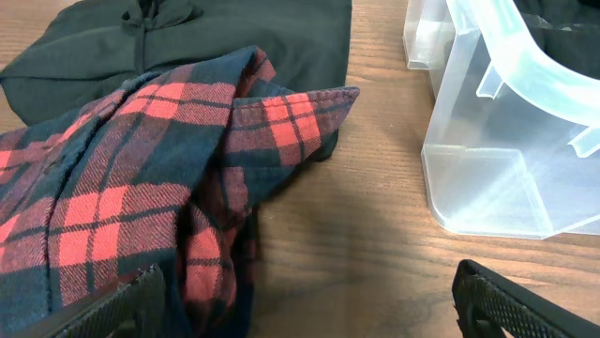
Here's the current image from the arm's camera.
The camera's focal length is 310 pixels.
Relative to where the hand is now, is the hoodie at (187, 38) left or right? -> left
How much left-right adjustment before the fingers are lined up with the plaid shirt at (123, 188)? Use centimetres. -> left by 6.9
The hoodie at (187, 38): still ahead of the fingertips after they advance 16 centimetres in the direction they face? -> yes
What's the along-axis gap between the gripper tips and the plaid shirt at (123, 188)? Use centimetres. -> 3.2
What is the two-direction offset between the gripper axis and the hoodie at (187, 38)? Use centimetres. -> left by 9.3, up by 6.0
